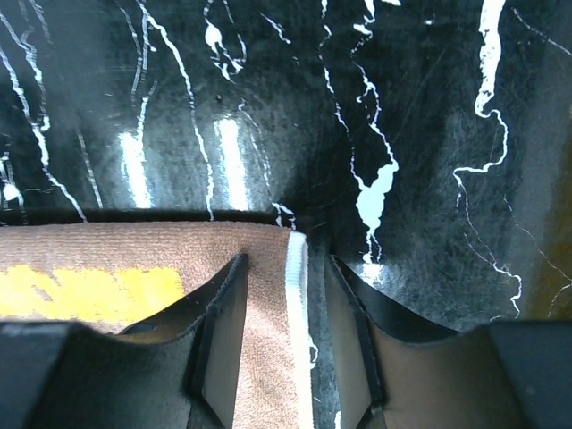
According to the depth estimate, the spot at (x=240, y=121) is 13.6 cm from the camera.
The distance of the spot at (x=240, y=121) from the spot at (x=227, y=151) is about 1.4 cm.
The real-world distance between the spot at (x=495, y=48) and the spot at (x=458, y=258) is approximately 7.7 cm.
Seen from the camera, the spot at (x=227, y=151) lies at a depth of 14.2 cm.
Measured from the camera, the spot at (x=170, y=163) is 14.9 cm away.
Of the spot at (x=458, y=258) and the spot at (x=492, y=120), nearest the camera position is the spot at (x=492, y=120).
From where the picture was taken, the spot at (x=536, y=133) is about 11.8 cm away.
